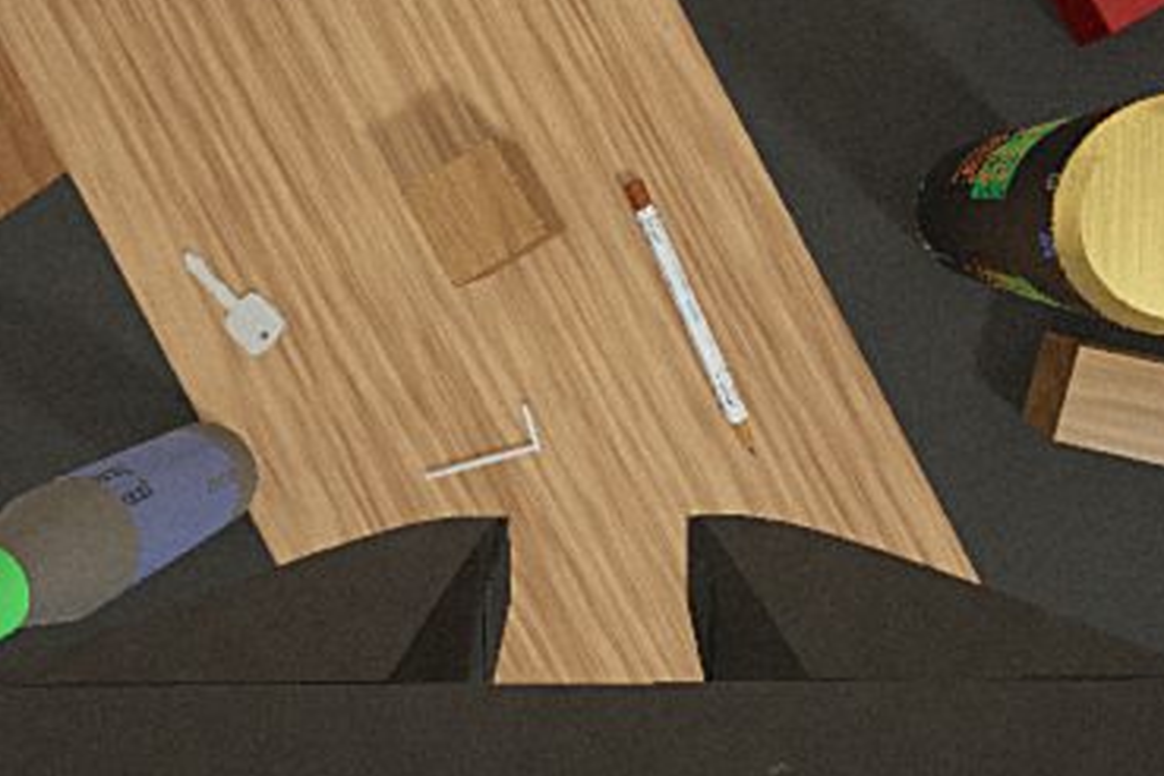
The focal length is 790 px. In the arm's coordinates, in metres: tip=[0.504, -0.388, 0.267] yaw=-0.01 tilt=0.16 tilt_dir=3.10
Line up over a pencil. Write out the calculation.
Pencil: at (689, 310)
Where the gripper would land: (677, 330)
Offset right in the image ≈ 0.005 m
Offset up in the image ≈ 0.009 m
Image right, in the arm's axes = (cos(yaw), sin(yaw)) = (cos(-0.01), sin(-0.01)) = (1.000, -0.010)
Image up, in the arm's axes = (-sin(yaw), cos(yaw)) = (0.010, 1.000)
Move = offset right × image right + offset up × image up = 0.005 × (1.000, -0.010) + 0.009 × (0.010, 1.000) = (0.005, 0.009) m
New position = tip + move = (0.504, -0.388) + (0.005, 0.009) = (0.509, -0.379) m
Distance to move = √(0.005² + 0.009²) = 0.010 m
Lined up already (within 0.02 m)? 0.010 < 0.02, so yes
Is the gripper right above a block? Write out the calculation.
Block: at (1134, 405)
Where the gripper would land: (677, 330)
Offset right in the image ≈ 0.157 m
Offset up in the image ≈ -0.017 m
Image right, in the arm's axes = (cos(yaw), sin(yaw)) = (cos(-0.01), sin(-0.01)) = (1.000, -0.010)
Image up, in the arm's axes = (-sin(yaw), cos(yaw)) = (0.010, 1.000)
Move = offset right × image right + offset up × image up = 0.157 × (1.000, -0.010) + (-0.017) × (0.010, 1.000) = (0.157, -0.019) m
New position = tip + move = (0.504, -0.388) + (0.157, -0.019) = (0.661, -0.407) m
Distance to move = √(0.157² + (-0.019)²) = 0.158 m
Lined up (within 0.02 m)? 0.158 ≥ 0.02, so no
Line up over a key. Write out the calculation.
Key: at (244, 310)
Where the gripper would land: (677, 330)
Offset right in the image ≈ -0.188 m
Offset up in the image ≈ 0.004 m
Image right, in the arm's axes = (cos(yaw), sin(yaw)) = (cos(-0.01), sin(-0.01)) = (1.000, -0.010)
Image up, in the arm's axes = (-sin(yaw), cos(yaw)) = (0.010, 1.000)
Move = offset right × image right + offset up × image up = -0.188 × (1.000, -0.010) + 0.004 × (0.010, 1.000) = (-0.188, 0.006) m
New position = tip + move = (0.504, -0.388) + (-0.188, 0.006) = (0.316, -0.382) m
Distance to move = √((-0.188)² + 0.006²) = 0.188 m
Lined up already (within 0.02 m)? 0.188 ≥ 0.02, so no
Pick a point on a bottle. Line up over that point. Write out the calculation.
Bottle: at (83, 540)
Where the gripper would land: (677, 330)
Offset right in the image ≈ -0.191 m
Offset up in the image ≈ -0.061 m
Image right, in the arm's axes = (cos(yaw), sin(yaw)) = (cos(-0.01), sin(-0.01)) = (1.000, -0.010)
Image up, in the arm's axes = (-sin(yaw), cos(yaw)) = (0.010, 1.000)
Move = offset right × image right + offset up × image up = -0.191 × (1.000, -0.010) + (-0.061) × (0.010, 1.000) = (-0.192, -0.059) m
New position = tip + move = (0.504, -0.388) + (-0.192, -0.059) = (0.312, -0.447) m
Distance to move = √((-0.192)² + (-0.059)²) = 0.201 m
Lined up already (within 0.02 m)? 0.201 ≥ 0.02, so no
